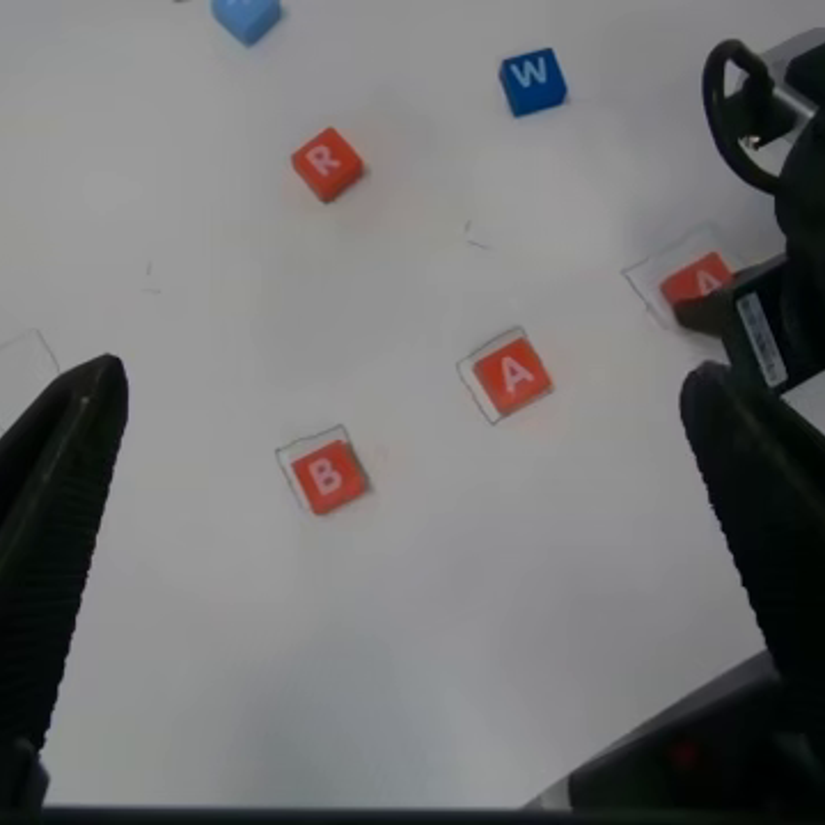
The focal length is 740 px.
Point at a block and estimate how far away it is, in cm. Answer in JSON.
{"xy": [530, 76], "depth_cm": 42.0}
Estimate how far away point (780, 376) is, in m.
0.31
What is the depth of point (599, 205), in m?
0.42
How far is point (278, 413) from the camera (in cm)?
40.9
